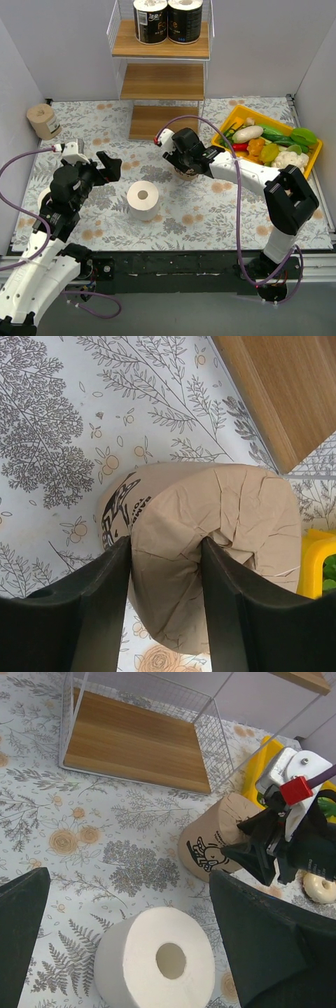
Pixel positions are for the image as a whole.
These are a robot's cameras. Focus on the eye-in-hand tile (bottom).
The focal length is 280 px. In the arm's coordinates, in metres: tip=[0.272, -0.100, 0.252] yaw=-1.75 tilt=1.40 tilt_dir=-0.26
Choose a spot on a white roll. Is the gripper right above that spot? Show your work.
White roll: at (157, 962)
Spot straight below the gripper: (52, 941)
Error right in the image ≈ 0.097 m
Error up in the image ≈ -0.026 m
Image right, in the arm's axes = (cos(yaw), sin(yaw)) = (cos(-1.75), sin(-1.75)) = (-0.178, -0.984)
Image up, in the arm's axes = (-sin(yaw), cos(yaw)) = (0.984, -0.178)
Move = error right * image right + error up * image up = 0.097 * (-0.178, -0.984) + (-0.026) * (0.984, -0.178) = (-0.043, -0.091) m
Goal = tip + move = (0.272, -0.100) + (-0.043, -0.091) = (0.229, -0.191) m
Length of the move = sqrt((-0.043)^2 + (-0.091)^2) = 0.101 m
Lined up (within 0.02 m)? 0.101 >= 0.02, so no
